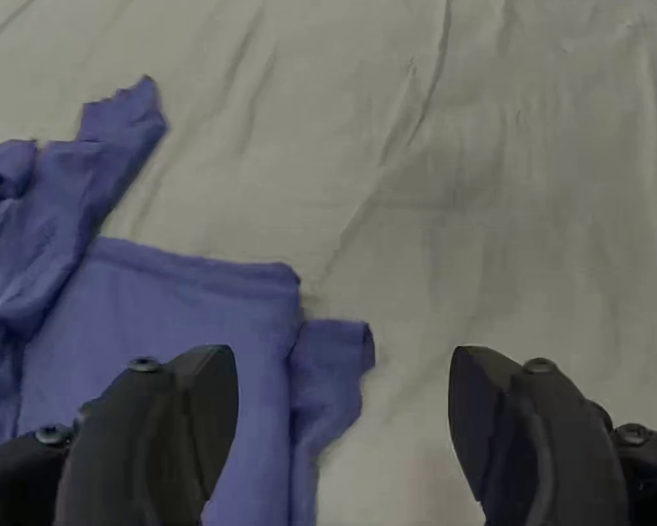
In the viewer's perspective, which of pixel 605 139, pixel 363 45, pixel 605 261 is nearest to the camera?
pixel 605 261

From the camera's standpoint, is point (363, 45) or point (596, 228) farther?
point (363, 45)

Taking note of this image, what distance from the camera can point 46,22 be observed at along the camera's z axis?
0.405m

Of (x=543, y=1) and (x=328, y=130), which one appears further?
(x=543, y=1)

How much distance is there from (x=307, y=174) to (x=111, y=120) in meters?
0.204

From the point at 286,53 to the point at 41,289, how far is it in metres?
0.292

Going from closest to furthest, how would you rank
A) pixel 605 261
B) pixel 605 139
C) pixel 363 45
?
pixel 605 261 < pixel 605 139 < pixel 363 45

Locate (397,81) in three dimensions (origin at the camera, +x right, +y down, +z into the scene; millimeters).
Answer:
(60, -154, 286)

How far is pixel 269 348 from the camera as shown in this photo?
0.678 ft

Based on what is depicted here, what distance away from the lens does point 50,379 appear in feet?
0.671

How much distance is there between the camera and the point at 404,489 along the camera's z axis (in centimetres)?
17.6

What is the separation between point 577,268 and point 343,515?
8.12 inches

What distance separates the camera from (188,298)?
221 mm

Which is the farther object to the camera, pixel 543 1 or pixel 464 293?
pixel 543 1

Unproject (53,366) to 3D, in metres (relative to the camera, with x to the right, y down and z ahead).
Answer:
(-0.187, 0.081, 0.207)

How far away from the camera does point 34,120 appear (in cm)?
30.5

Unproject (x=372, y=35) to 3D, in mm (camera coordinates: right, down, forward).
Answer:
(43, -221, 313)

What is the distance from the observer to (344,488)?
0.586ft

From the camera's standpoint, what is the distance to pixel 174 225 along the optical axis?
244 mm

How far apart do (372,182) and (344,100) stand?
3.30 inches

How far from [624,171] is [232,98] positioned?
0.343 m

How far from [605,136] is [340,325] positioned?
277 mm

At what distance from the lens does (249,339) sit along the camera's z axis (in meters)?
0.208
